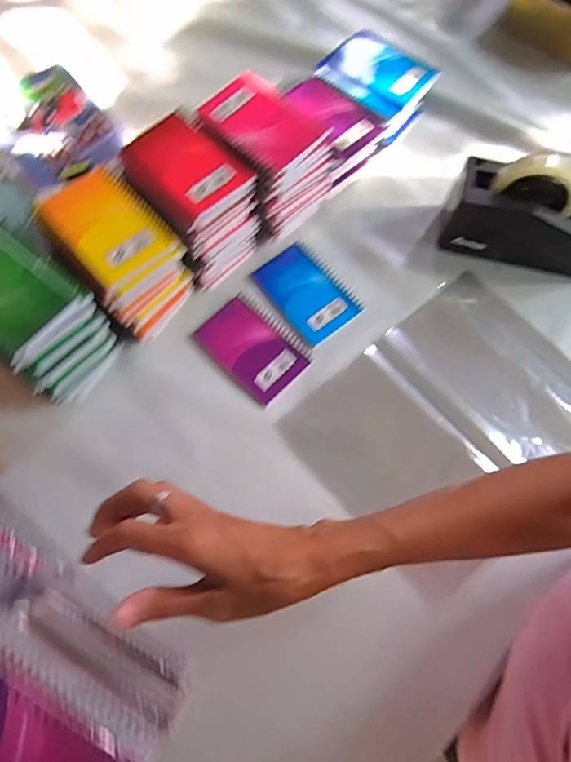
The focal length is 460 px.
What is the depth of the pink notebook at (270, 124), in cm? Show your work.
Edge pixels: (221, 89), (302, 162)
Physical size ≈ 12.4 cm
Size in pixels = √((302 − 221)² + (162 − 89)²) = 109 px
Distance = focal length × physical size ÷ size in pixels = 460 × 12.4 ÷ 109 = 52.3 cm
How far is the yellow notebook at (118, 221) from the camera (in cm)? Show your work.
Edge pixels: (68, 183), (146, 269)
Physical size ≈ 12.1 cm
Size in pixels = √((146 − 68)² + (269 − 183)²) = 116 px
Distance = focal length × physical size ÷ size in pixels = 460 × 12.1 ÷ 116 = 48.0 cm
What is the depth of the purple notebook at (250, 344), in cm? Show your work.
Edge pixels: (215, 312), (290, 384)
Physical size ≈ 12.5 cm
Size in pixels = √((290 − 215)² + (384 − 312)²) = 104 px
Distance = focal length × physical size ÷ size in pixels = 460 × 12.5 ÷ 104 = 55.3 cm
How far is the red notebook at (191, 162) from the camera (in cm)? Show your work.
Edge pixels: (146, 130), (222, 213)
Physical size ≈ 12.5 cm
Size in pixels = √((222 − 146)² + (213 − 130)²) = 113 px
Distance = focal length × physical size ÷ size in pixels = 460 × 12.5 ÷ 113 = 50.9 cm
